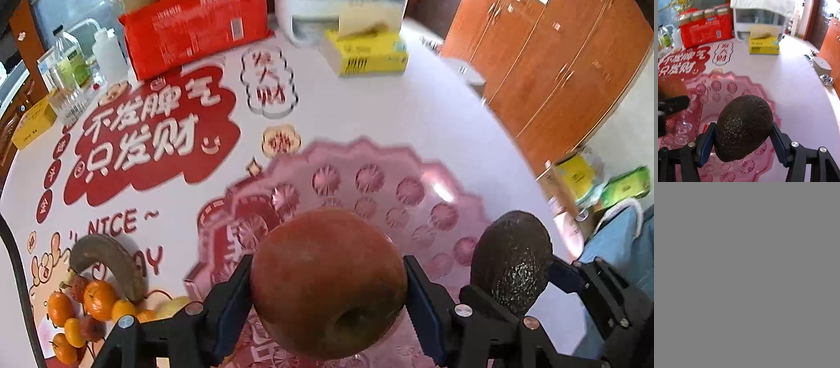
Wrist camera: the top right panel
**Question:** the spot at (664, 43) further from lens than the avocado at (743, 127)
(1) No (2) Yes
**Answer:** (2) Yes

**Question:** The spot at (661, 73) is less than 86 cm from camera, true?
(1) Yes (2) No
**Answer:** (1) Yes

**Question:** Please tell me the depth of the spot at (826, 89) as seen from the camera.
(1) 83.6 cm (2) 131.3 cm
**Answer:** (2) 131.3 cm

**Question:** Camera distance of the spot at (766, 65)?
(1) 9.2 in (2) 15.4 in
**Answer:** (2) 15.4 in

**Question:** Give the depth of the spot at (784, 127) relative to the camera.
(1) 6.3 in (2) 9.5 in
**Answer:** (2) 9.5 in

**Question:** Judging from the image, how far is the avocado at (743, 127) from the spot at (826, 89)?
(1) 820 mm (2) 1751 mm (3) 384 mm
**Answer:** (2) 1751 mm

